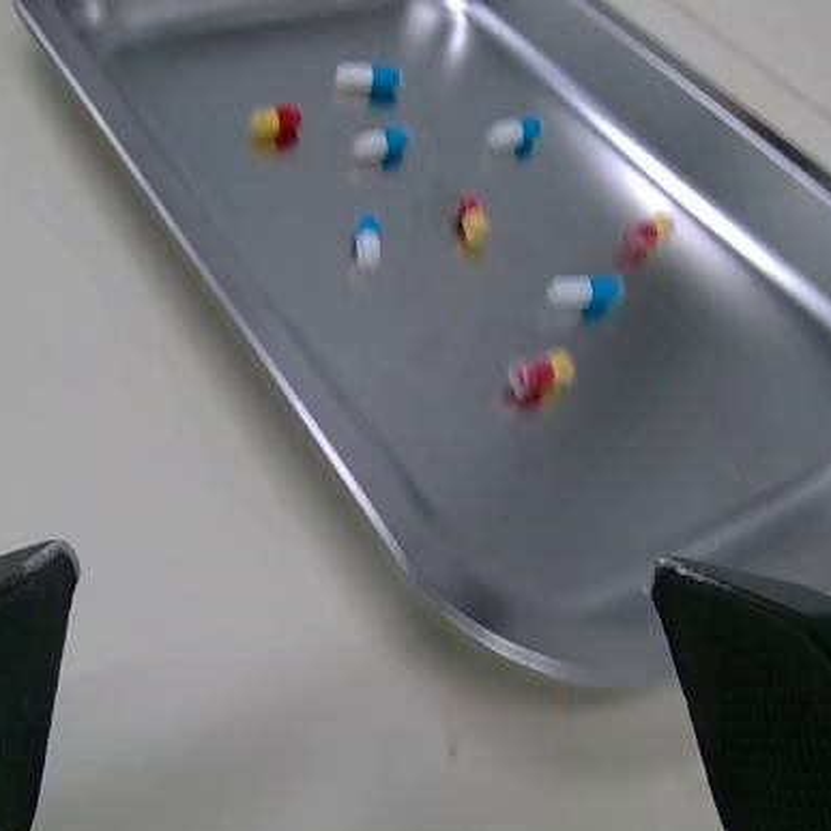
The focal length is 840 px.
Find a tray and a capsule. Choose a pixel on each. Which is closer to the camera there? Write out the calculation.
Tray: pixel (771, 413), depth ≈ 23.4 cm
Capsule: pixel (357, 80), depth ≈ 29.6 cm
Depths: 23.4 < 29.6
Answer: tray
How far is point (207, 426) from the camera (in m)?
0.21
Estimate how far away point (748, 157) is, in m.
0.27
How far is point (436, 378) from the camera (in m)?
0.22
